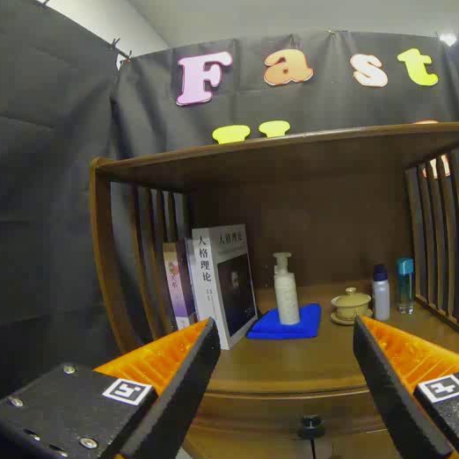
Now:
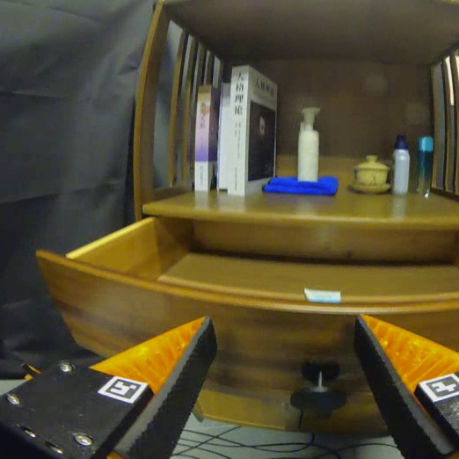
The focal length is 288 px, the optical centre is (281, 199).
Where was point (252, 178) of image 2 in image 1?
[234, 329]
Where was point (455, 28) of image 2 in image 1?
[429, 146]
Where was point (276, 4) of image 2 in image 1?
[229, 157]
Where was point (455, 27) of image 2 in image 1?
[429, 145]
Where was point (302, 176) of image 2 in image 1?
[283, 319]
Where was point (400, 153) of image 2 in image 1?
[379, 284]
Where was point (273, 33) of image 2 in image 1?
[228, 174]
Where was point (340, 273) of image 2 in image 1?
hidden
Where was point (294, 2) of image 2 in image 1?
[241, 156]
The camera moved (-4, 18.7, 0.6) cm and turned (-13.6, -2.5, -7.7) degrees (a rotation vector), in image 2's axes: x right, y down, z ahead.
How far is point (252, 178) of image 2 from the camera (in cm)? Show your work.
Match in image 1: (234, 329)
Lens distortion: too large to triangulate
Estimated depth ≈ 51.8 cm
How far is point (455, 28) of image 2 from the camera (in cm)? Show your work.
Match in image 1: (429, 146)
Lens distortion: too large to triangulate
Estimated depth ≈ 33.4 cm
